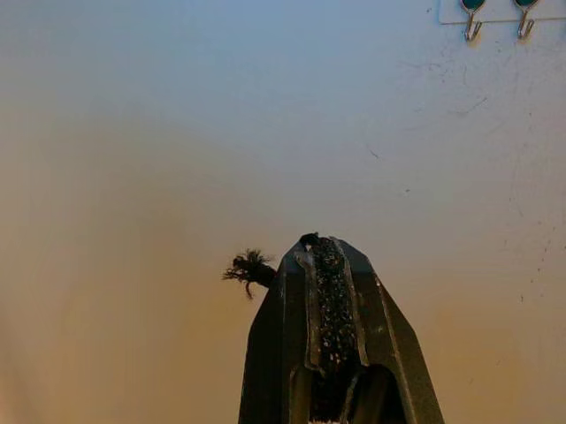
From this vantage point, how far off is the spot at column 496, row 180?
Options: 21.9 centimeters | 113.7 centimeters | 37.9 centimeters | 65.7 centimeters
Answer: 37.9 centimeters
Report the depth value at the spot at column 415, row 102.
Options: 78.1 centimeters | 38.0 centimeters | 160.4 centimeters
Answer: 38.0 centimeters
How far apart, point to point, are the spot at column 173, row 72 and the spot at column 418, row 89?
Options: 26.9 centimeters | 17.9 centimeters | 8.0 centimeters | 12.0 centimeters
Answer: 26.9 centimeters
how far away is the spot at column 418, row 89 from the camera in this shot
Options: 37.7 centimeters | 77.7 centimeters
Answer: 37.7 centimeters
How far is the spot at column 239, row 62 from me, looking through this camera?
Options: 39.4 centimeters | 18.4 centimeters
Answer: 39.4 centimeters
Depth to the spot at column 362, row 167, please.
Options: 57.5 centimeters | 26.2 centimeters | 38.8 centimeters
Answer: 38.8 centimeters
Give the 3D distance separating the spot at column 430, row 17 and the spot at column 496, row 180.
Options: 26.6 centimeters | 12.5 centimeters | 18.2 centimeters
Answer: 18.2 centimeters
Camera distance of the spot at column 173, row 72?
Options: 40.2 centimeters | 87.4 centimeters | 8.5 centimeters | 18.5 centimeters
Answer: 40.2 centimeters
